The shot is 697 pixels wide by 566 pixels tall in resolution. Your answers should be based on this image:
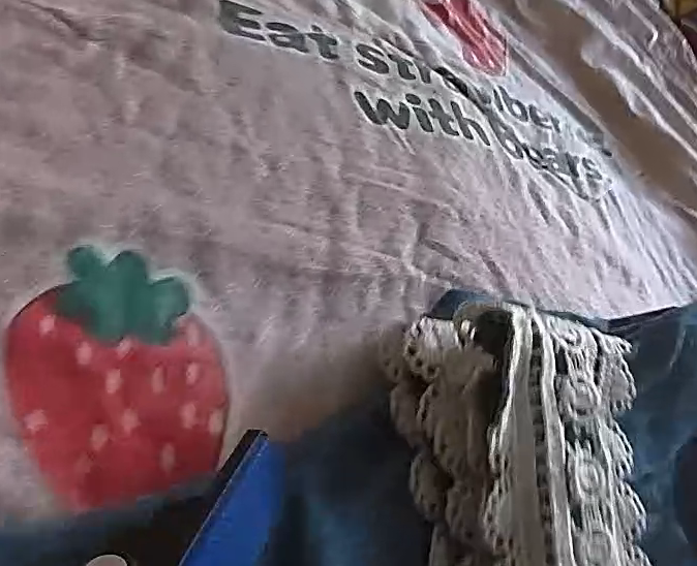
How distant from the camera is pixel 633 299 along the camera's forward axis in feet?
0.930

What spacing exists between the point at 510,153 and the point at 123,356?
0.211m

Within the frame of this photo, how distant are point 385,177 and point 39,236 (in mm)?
125

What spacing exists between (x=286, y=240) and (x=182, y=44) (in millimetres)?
82

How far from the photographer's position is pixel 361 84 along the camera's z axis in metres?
0.250

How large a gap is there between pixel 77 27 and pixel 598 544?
0.702 ft

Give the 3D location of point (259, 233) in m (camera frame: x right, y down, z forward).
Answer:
(-0.026, -0.014, 0.185)

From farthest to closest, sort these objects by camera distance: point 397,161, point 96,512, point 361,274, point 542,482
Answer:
point 397,161 > point 361,274 > point 542,482 > point 96,512

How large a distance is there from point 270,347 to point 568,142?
0.240m

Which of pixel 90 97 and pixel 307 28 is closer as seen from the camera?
pixel 90 97

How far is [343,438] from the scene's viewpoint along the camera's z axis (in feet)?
0.484

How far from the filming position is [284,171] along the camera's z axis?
204 millimetres

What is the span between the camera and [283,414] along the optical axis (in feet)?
0.521

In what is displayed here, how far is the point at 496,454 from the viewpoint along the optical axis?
138 mm

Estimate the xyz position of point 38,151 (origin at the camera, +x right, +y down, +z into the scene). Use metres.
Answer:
(-0.086, -0.035, 0.158)

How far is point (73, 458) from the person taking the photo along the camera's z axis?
0.407ft

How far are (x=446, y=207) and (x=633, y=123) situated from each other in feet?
0.818

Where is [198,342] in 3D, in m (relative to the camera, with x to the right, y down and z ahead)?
(-0.038, 0.015, 0.157)

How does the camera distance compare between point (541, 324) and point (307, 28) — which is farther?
point (307, 28)

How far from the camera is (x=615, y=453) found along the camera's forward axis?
15.7 cm

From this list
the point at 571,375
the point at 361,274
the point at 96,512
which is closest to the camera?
the point at 96,512

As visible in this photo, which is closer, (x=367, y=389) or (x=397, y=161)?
(x=367, y=389)

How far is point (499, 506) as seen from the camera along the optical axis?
133 millimetres
